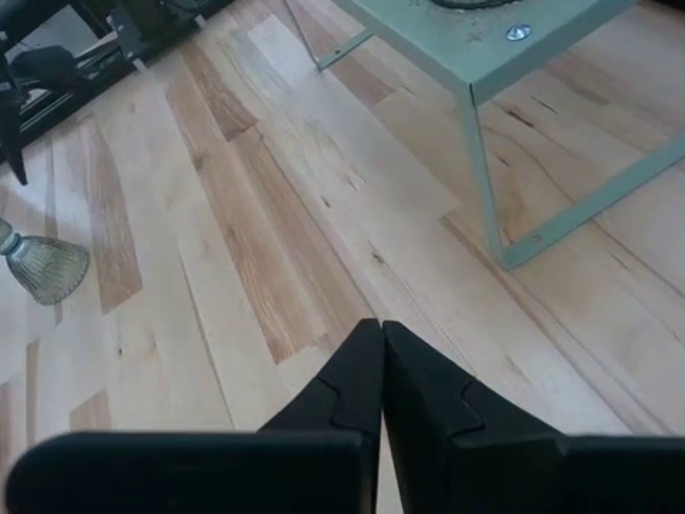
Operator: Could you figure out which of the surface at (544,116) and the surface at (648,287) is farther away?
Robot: the surface at (544,116)
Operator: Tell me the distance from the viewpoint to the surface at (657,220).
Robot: ~278 millimeters
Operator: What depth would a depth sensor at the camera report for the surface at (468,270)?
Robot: ~305 millimeters
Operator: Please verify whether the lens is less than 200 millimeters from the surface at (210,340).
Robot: no
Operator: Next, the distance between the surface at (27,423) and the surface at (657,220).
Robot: ~488 millimeters
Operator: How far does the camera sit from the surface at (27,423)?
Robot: ~378 millimeters
